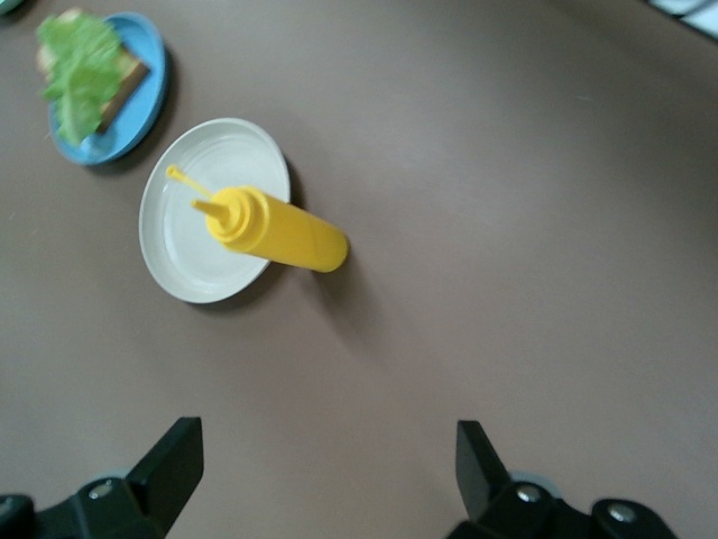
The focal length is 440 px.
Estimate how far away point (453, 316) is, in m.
0.371
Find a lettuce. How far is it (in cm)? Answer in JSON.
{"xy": [83, 45], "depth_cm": 52.4}
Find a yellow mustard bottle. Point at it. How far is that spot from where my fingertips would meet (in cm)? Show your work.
Where the fingertips would meet: at (333, 429), depth ≈ 16.4 cm
Yellow mustard bottle: at (250, 221), depth ≈ 28.3 cm
Ahead = object depth − fingertip depth = 28.3 − 16.4 = 11.9 cm
Right of the fingertips ≈ -6.2 cm
Down from the fingertips ≈ -9.2 cm
Straight-line distance = √(ahead² + right² + down²) = √(11.9² + (-6.2)² + (-9.2)²) = 16.3 cm
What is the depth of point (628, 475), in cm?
30.9
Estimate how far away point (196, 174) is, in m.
0.492
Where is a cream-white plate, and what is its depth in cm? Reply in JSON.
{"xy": [226, 152], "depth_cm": 47.8}
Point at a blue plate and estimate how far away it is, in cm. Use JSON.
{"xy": [136, 118], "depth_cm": 54.8}
